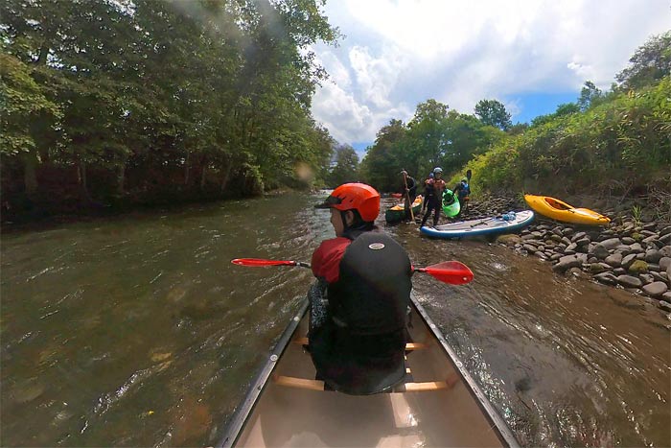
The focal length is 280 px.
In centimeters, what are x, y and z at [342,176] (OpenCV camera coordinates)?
(195, -1276, 7512)

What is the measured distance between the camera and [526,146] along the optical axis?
12.2 metres

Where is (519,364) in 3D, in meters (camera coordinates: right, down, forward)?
(2.25, 1.72, 3.39)

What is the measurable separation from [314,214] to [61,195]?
1104cm

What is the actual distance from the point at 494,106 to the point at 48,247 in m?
65.1

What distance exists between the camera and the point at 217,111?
14.9m

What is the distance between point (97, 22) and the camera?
9898 mm

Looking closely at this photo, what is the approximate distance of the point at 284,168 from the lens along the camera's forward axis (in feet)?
77.2

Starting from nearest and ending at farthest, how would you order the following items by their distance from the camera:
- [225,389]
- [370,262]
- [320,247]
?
[370,262] < [320,247] < [225,389]

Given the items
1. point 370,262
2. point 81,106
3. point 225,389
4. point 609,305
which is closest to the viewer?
point 370,262

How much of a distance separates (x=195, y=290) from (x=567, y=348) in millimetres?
5893

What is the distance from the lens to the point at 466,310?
15.3 feet

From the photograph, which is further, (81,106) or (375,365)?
(81,106)

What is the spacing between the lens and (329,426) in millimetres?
2070

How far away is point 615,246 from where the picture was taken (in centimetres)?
629

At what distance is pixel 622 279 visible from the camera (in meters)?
5.27

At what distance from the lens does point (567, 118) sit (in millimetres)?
11625

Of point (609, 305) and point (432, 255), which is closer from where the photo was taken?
point (609, 305)

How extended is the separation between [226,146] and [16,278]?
13581 mm

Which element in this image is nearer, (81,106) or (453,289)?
(453,289)

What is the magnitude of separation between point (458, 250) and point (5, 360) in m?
8.75

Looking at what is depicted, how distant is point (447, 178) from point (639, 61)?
20.4 metres

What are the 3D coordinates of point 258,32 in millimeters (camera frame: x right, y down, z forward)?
(-4610, -11453, 16516)
